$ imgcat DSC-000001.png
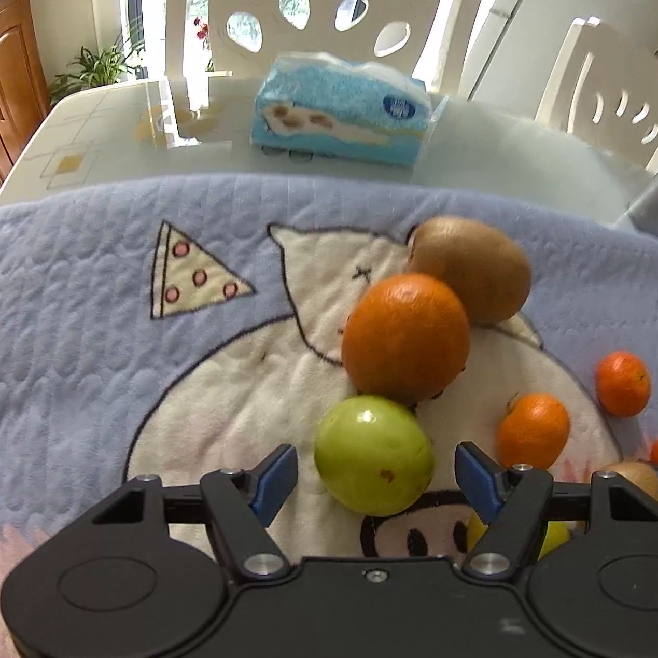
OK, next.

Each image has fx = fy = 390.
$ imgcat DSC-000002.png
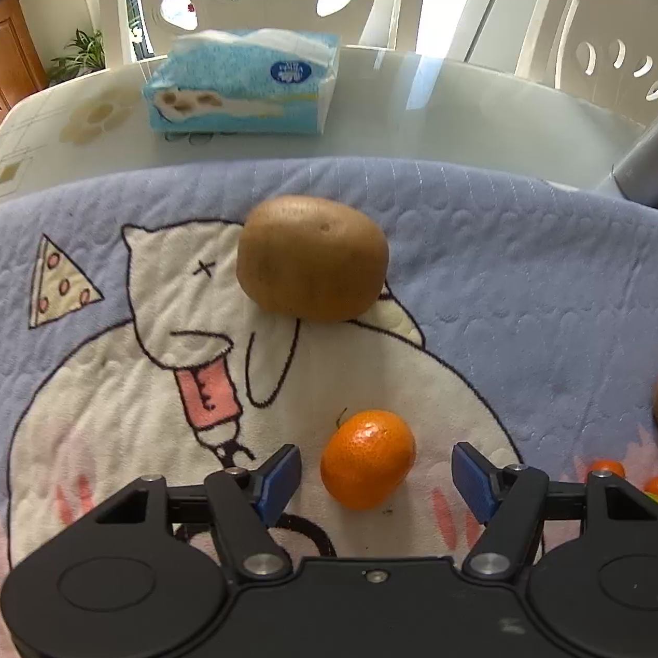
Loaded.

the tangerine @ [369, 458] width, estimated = 3.3 centimetres
